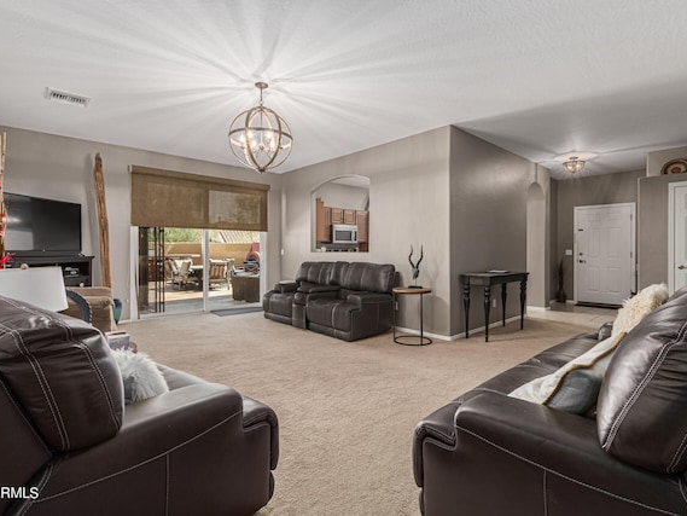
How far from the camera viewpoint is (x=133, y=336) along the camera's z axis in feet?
15.7

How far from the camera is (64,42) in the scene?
9.13 feet

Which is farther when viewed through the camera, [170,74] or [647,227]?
[647,227]

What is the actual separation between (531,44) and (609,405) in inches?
109

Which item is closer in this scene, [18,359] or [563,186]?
[18,359]

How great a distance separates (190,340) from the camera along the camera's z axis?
4665 millimetres

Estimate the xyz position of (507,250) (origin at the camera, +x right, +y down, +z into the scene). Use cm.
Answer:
(247, -11, 580)

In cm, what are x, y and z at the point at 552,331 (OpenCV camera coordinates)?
(280, 99, 518)

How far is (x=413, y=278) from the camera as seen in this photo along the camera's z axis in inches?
199

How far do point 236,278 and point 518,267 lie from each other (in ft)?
16.8

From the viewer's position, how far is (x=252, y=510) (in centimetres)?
149

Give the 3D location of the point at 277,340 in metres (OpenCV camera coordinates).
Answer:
(-0.80, 0.99, 4.64)

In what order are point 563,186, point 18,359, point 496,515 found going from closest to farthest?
1. point 18,359
2. point 496,515
3. point 563,186

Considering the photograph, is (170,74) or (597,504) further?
(170,74)

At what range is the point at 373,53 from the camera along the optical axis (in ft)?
9.74

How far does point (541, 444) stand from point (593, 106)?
4.20 metres

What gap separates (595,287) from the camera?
754 cm

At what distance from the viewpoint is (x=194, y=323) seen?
5721 mm

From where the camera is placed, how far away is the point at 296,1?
2385mm

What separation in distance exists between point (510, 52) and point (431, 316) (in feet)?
10.0

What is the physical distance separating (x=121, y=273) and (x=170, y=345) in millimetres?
1974

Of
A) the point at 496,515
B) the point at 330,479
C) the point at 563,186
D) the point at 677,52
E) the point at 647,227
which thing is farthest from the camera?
the point at 563,186

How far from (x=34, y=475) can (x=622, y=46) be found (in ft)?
13.3
